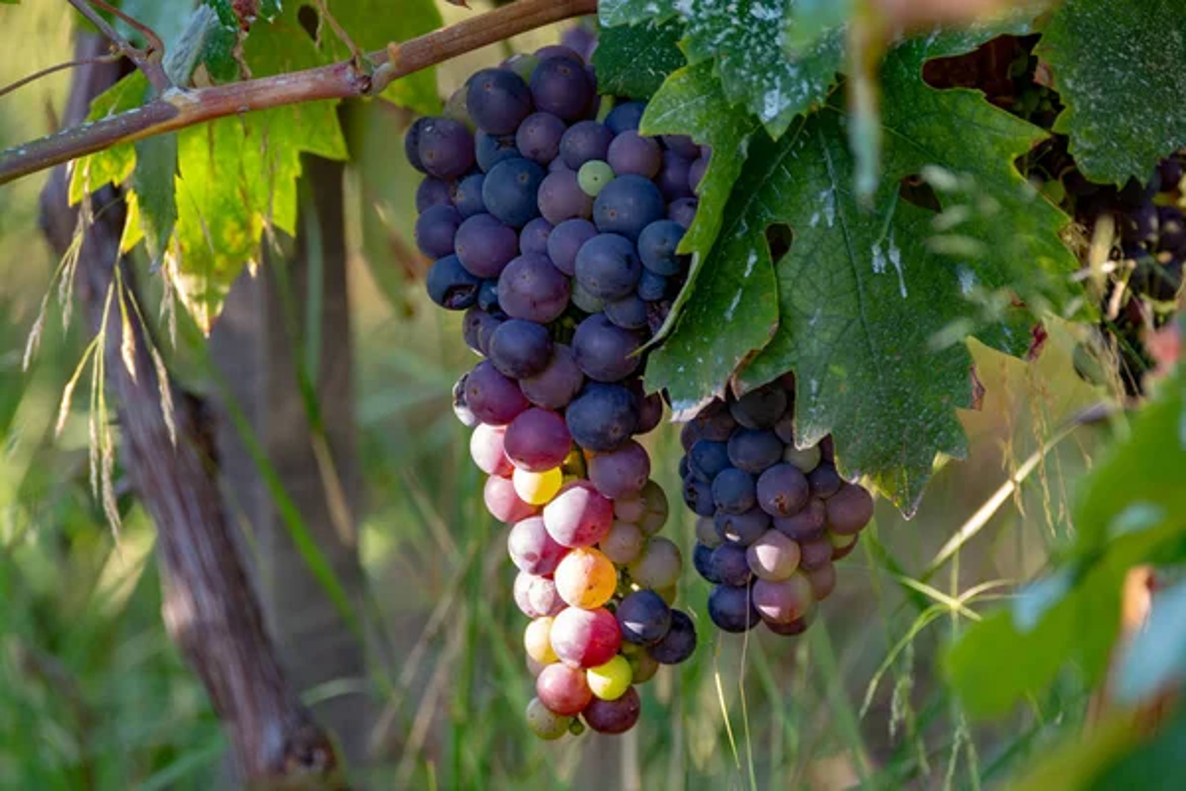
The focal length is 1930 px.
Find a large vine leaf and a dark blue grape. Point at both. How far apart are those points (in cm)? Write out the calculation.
Large vine leaf: pixel (870, 277), depth ~ 48.8 cm
Dark blue grape: pixel (627, 206), depth ~ 47.8 cm
Offset across the image ~ 6.4 cm
Depth offset = 48.8 - 47.8 = 1.0 cm
Straight-line distance = sqrt(offset across the image**2 + depth offset**2) = sqrt(6.4**2 + 1.0**2) = 6.5 cm
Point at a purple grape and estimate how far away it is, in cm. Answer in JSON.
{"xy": [532, 289], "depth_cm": 48.4}
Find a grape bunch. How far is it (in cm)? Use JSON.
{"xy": [566, 360], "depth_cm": 49.0}
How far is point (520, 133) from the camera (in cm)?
50.2
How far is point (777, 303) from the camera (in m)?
0.482
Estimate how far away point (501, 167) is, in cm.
50.0
